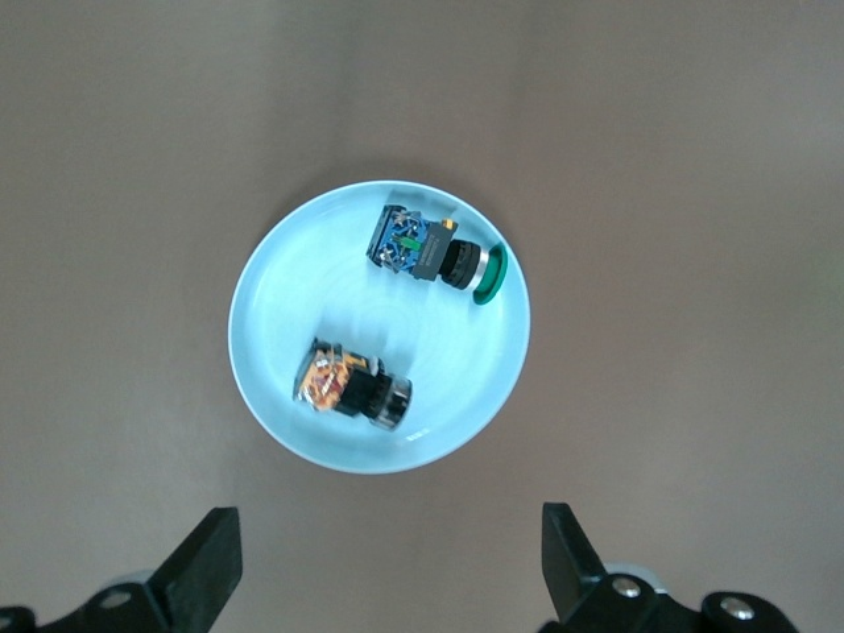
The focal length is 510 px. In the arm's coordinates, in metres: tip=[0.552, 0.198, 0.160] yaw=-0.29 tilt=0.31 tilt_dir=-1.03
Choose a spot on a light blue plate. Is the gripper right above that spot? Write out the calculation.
Light blue plate: pixel (309, 284)
Spot straight below the gripper: (348, 354)
Offset right in the image ≈ -0.019 m
Offset up in the image ≈ 0.041 m
Image right, in the arm's axes = (cos(yaw), sin(yaw)) = (cos(-0.29), sin(-0.29)) = (0.958, -0.286)
Image up, in the arm's axes = (-sin(yaw), cos(yaw)) = (0.286, 0.958)
Move = offset right · image right + offset up · image up = -0.019 · (0.958, -0.286) + 0.041 · (0.286, 0.958) = (-0.006, 0.045) m
Goal = tip + move = (0.552, 0.198) + (-0.006, 0.045) = (0.546, 0.243) m
Distance to move = √((-0.006)² + 0.045²) = 0.045 m
Lined up (within 0.02 m)? 0.045 ≥ 0.02, so no
